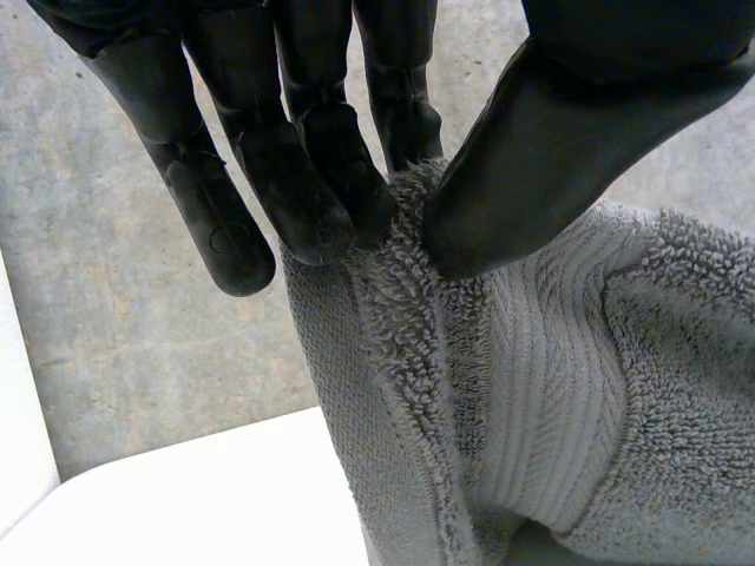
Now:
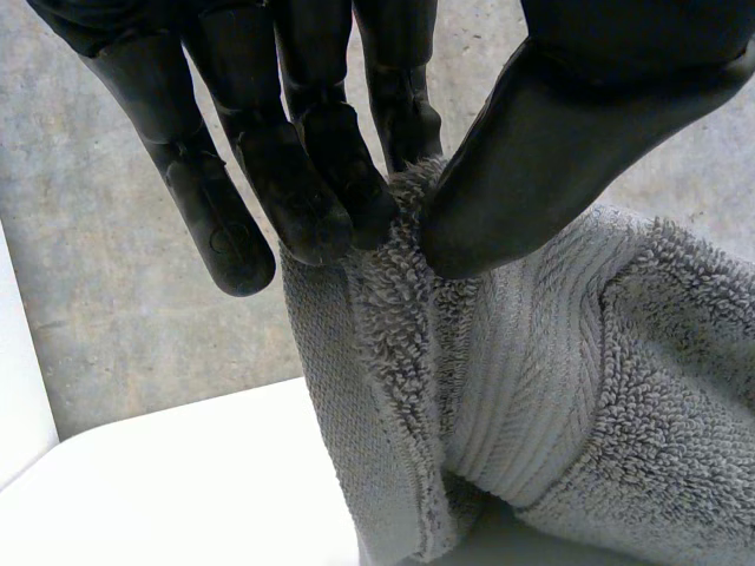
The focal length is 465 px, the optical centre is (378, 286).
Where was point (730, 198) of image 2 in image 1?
[738, 216]
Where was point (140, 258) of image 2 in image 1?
[144, 292]
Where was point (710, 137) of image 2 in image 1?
[715, 156]
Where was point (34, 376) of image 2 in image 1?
[35, 416]
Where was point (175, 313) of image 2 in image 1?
[179, 346]
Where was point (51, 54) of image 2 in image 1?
[54, 91]
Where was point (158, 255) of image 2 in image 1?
[162, 288]
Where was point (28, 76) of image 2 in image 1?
[32, 112]
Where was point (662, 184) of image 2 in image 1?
[668, 204]
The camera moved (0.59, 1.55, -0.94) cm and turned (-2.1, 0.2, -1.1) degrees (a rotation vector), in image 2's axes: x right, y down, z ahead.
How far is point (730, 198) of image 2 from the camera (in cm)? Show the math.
Same point in image 1: (738, 216)
Lens distortion: small
With the camera's turn undone = (738, 216) rotated by (2.1, -0.2, 1.1) degrees = (739, 206)
Disparity in x = 739 − 730 = 9 px, too small to triangulate
Estimated depth ≈ 77.7 cm
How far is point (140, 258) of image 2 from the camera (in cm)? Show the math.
Same point in image 1: (144, 292)
Lens distortion: small
With the camera's turn undone = (144, 292) rotated by (2.1, -0.2, 1.1) degrees = (142, 270)
Disparity in y = 270 − 258 = 12 px
Pixels from centre = 270 − 286 = -16 px
Depth = (focal length × move down − pixels from centre × move ahead) / disparity = (465 × 1.55 − (-16) × (-0.94)) / 12 = (720.75 − 15.04) / 12 = 705.71 / 12 = 58.8 cm
